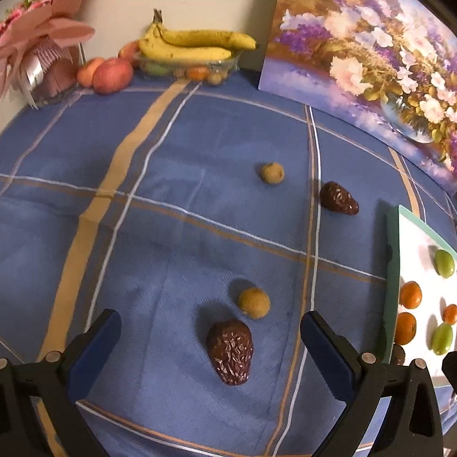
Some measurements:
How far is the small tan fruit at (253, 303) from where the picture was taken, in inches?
The camera is 6.4 inches from the small tan fruit at (253, 303).
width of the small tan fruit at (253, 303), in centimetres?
I'd put it at 2.9 centimetres.
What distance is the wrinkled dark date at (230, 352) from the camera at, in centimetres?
Depth: 14.3 centimetres.
